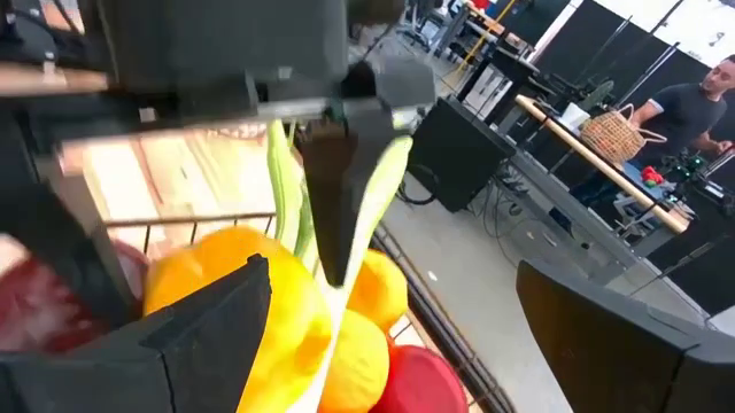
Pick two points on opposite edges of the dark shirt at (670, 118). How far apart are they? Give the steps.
Physical size ≈ 35.7 cm
Endpoints: (654, 97), (690, 144)
Size in pixels = √((690 − 654)² + (144 − 97)²) = 59 px
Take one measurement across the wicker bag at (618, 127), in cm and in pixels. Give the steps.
Physical size ≈ 30.2 cm
Endpoints: (610, 111), (632, 156)
Size in pixels = √((632 − 610)² + (156 − 111)²) = 50 px
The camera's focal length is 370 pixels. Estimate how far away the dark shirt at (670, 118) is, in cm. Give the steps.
Distance = focal length × physical size / size in pixels = 370 × 35.7 / 59 = 223.9 cm
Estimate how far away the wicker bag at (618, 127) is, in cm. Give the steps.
Distance = focal length × physical size / size in pixels = 370 × 30.2 / 50 = 223.5 cm
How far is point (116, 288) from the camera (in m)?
0.128
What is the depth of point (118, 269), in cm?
13.6
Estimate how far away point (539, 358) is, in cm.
194.7
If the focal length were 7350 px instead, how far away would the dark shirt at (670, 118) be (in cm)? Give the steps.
Distance = focal length × physical size / size in pixels = 7350 × 35.7 / 59 = 4447.4 cm
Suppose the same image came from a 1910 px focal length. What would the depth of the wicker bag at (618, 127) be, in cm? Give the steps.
Distance = focal length × physical size / size in pixels = 1910 × 30.2 / 50 = 1153.6 cm
